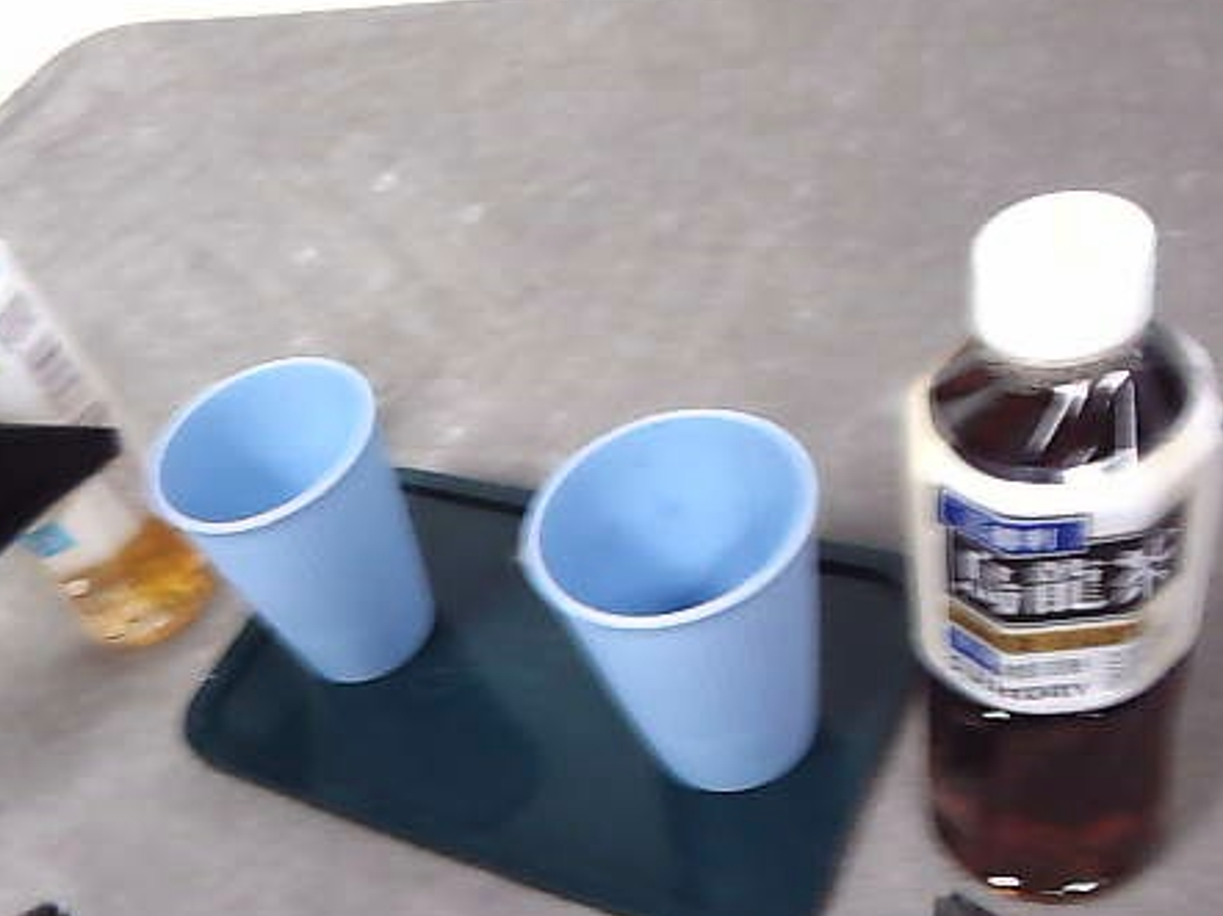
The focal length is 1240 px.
To increase the gap between the bottle located at column 1066, row 438 and the cup by moving only the bottle located at column 1066, row 438, do I sweep it right or left in the image?
A: left
B: right
B
Sweeping your eyes across this photo in one direction, from which side, right or left, should you start so that the cup is seen before the bottle located at column 1066, row 438?
A: left
B: right
A
If a background remover erased everything farther away than the nearer of the bottle located at column 1066, row 438 and the cup, would the bottle located at column 1066, row 438 survive?
A: yes
B: no
A
Would the bottle located at column 1066, row 438 take up more of the picture if it were relocated to the cup's position?
A: no
B: yes
A
